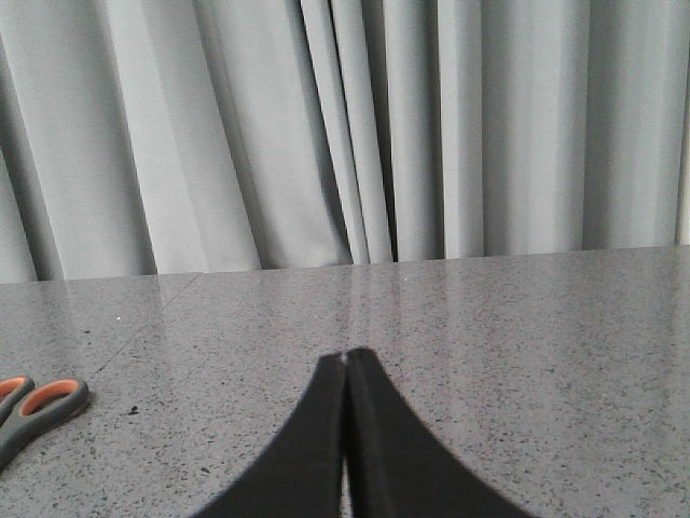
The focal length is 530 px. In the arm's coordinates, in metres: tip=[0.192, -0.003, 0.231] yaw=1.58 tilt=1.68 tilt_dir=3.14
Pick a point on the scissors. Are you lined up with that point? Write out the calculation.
Scissors: pixel (32, 410)
Going straight down, the gripper lands: below the picture
Offset right in the picture ≈ -0.225 m
Offset up in the picture ≈ 0.217 m
Picture right, in the arm's axes = (cos(yaw), sin(yaw)) = (cos(1.58), sin(1.58)) = (-0.009, 1.000)
Picture up, in the arm's axes = (-sin(yaw), cos(yaw)) = (-1.000, -0.009)
Move = offset right · picture right + offset up · picture up = -0.225 · (-0.009, 1.000) + 0.217 · (-1.000, -0.009) = (-0.215, -0.227) m
New position = tip + move = (0.192, -0.003) + (-0.215, -0.227) = (-0.023, -0.230) m
Distance to move = √((-0.215)² + (-0.227)²) = 0.313 m
Lined up (within 0.02 m)? 0.313 ≥ 0.02, so no
